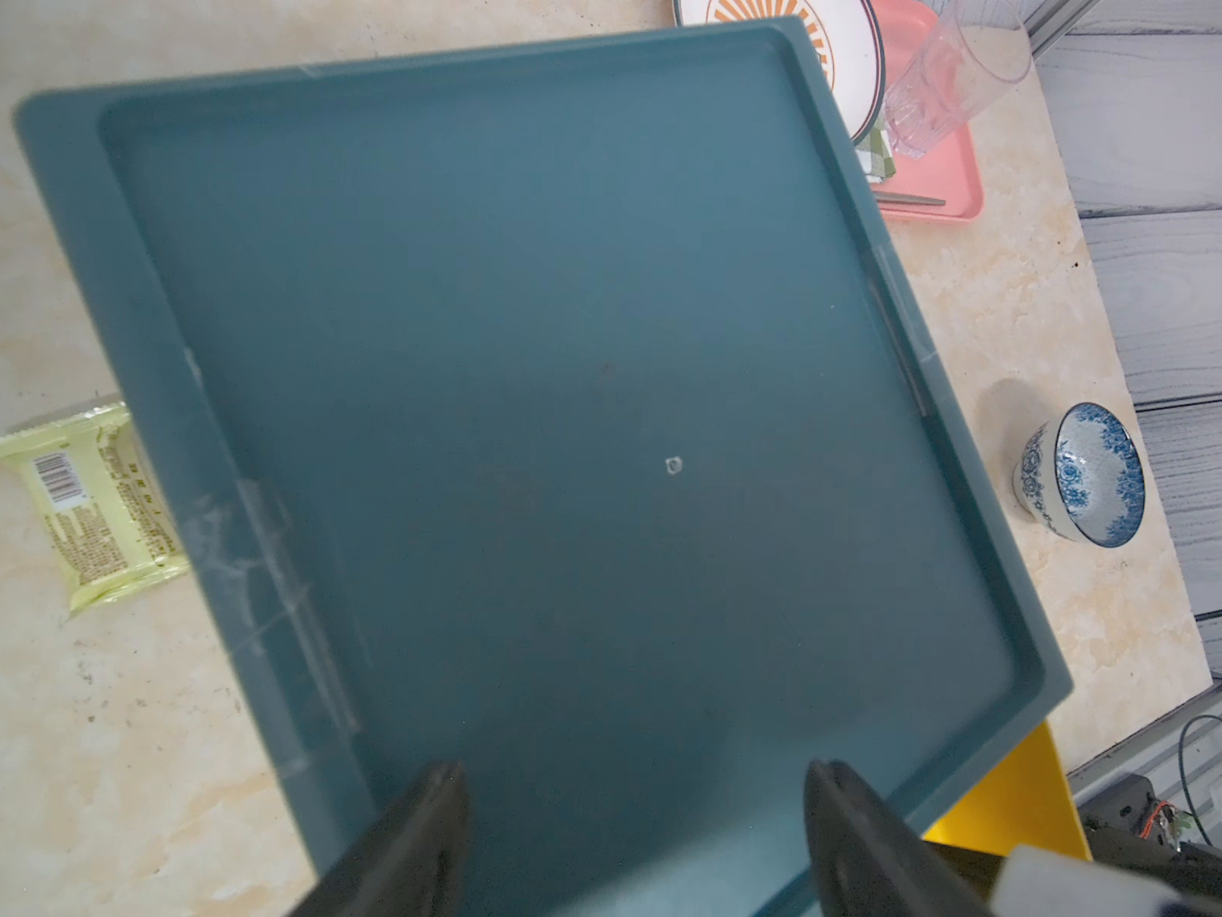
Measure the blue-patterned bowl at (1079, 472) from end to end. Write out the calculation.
True size ≈ 12.3 cm
Edge pixels: (1035, 433), (1141, 520)
Apparent size = sqrt((1141 - 1035)^2 + (520 - 433)^2) = 137 px
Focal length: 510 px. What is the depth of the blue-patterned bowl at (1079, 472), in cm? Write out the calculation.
Depth = focal length * true size / apparent size = 510 * 12.3 / 137 = 45.8 cm
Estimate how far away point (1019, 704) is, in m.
0.141
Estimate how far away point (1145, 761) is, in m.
0.463
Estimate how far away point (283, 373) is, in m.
0.096
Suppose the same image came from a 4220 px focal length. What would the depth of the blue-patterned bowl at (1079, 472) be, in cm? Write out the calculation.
Depth = focal length * true size / apparent size = 4220 * 12.3 / 137 = 378.9 cm
